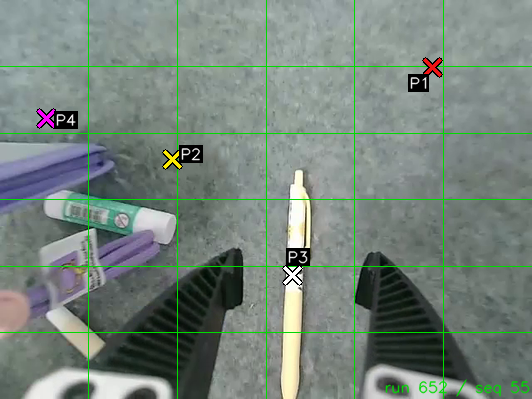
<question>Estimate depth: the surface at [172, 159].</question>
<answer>~25.9 centimetres</answer>
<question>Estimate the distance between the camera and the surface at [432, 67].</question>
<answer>~26.7 centimetres</answer>
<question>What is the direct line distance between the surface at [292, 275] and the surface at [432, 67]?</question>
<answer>~17.7 centimetres</answer>
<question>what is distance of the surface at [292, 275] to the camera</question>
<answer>~23.1 centimetres</answer>
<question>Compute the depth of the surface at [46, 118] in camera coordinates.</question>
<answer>~27.0 centimetres</answer>
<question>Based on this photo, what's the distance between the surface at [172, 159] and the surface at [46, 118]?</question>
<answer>~9.8 centimetres</answer>
